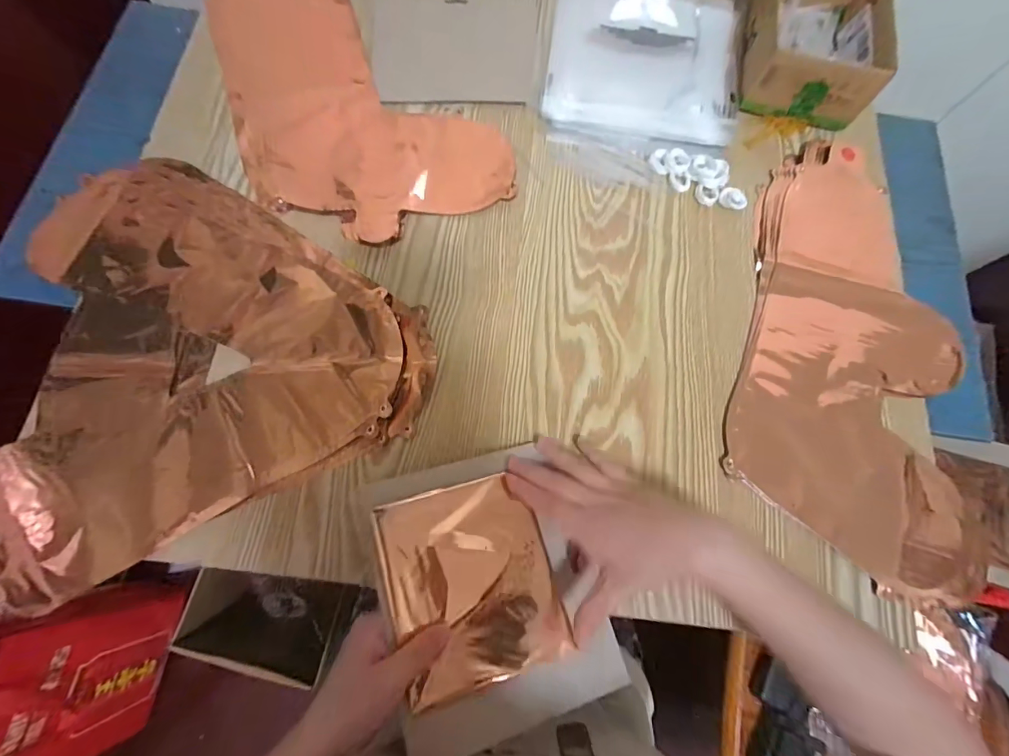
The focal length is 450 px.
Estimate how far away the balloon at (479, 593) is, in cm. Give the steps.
Edge pixels: (433, 489), (493, 684)
Real size ≈ 15.3 cm
Size in the image = √((493 − 433)² + (684 − 489)²) = 204 px
Depth = focal length × real size ÷ size in the image = 450 × 15.3 ÷ 204 = 33.8 cm
